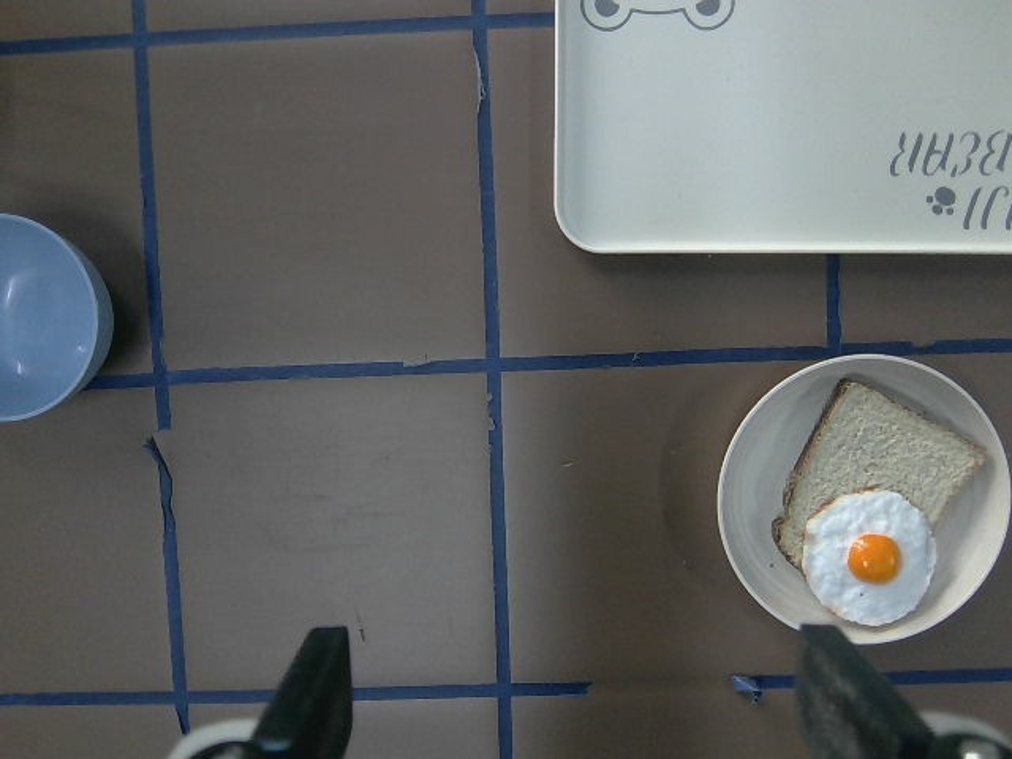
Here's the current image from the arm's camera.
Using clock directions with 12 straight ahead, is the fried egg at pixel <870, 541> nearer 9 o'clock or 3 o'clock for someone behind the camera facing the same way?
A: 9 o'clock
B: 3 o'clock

B: 3 o'clock

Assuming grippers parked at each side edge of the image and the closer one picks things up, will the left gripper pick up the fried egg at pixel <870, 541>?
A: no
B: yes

A: no

